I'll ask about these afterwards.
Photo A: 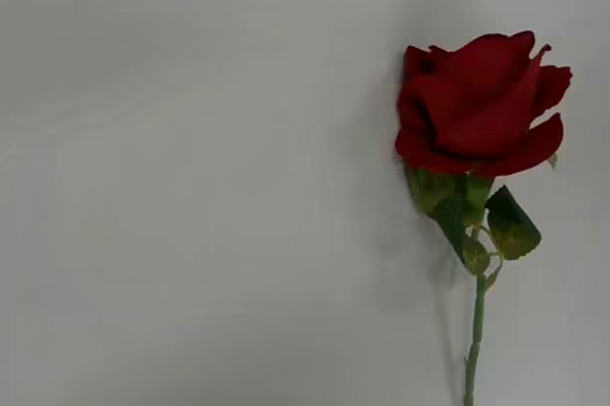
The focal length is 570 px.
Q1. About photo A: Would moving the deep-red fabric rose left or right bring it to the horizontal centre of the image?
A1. Left.

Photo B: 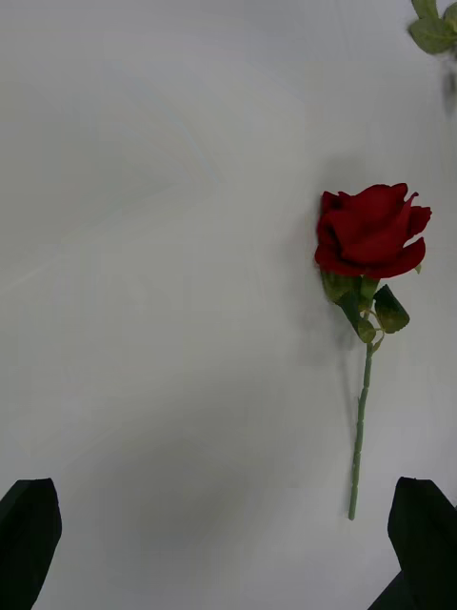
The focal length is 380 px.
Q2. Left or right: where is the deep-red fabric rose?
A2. Right.

